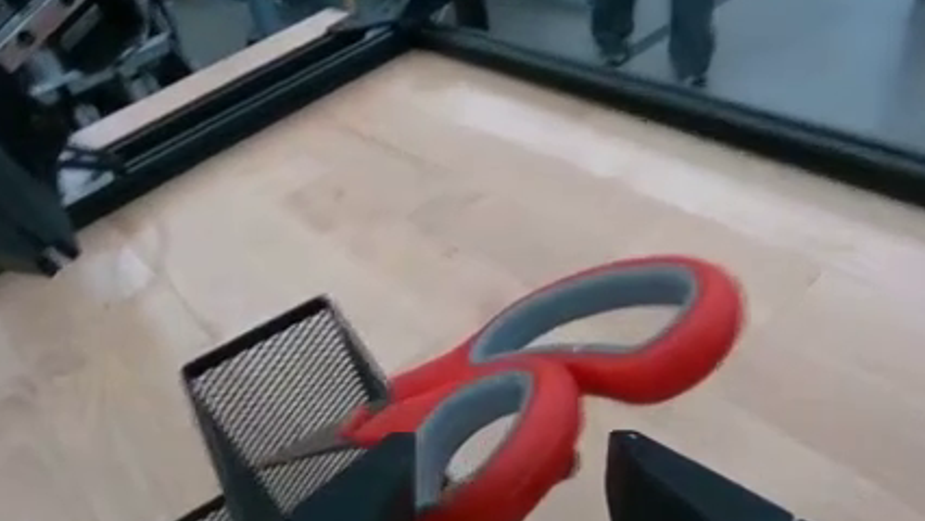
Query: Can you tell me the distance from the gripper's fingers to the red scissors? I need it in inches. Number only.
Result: 0.8
